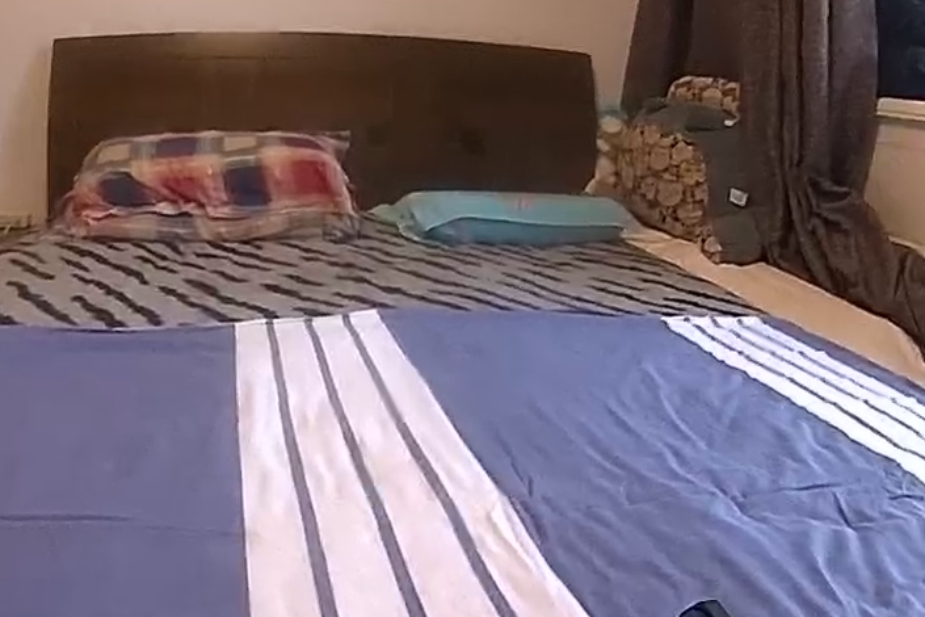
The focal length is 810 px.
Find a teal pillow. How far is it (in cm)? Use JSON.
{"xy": [507, 215], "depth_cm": 176.2}
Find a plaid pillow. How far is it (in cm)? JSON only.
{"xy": [213, 180], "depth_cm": 170.5}
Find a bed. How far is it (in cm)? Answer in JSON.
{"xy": [79, 537], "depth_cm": 54.8}
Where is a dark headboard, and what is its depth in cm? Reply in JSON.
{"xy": [315, 97], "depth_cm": 200.5}
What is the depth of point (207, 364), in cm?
92.6
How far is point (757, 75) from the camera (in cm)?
157.1
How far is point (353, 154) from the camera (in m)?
2.046
